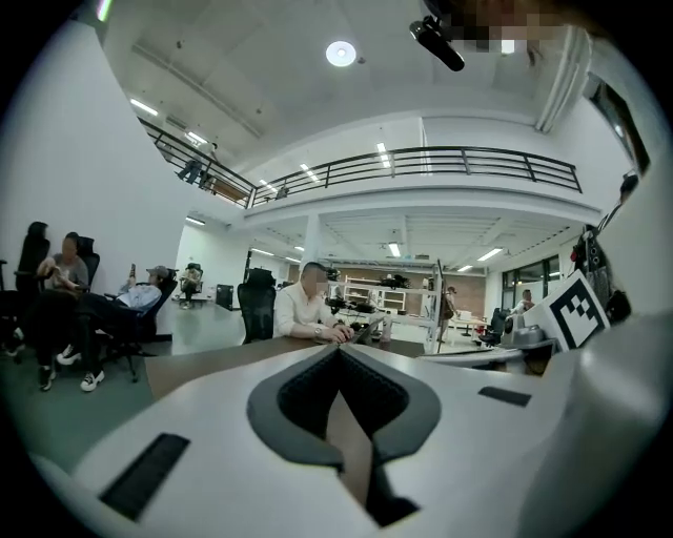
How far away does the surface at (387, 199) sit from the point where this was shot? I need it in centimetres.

Roughly 224.9 centimetres from the viewpoint.

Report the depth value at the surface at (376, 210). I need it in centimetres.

Approximately 238.1 centimetres.

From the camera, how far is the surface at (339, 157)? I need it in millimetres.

5141 millimetres, roughly.

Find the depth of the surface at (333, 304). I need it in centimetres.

264.8 centimetres, roughly.

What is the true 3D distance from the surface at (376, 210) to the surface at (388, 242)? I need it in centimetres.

My estimate is 219.2 centimetres.

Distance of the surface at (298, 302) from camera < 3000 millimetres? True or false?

true

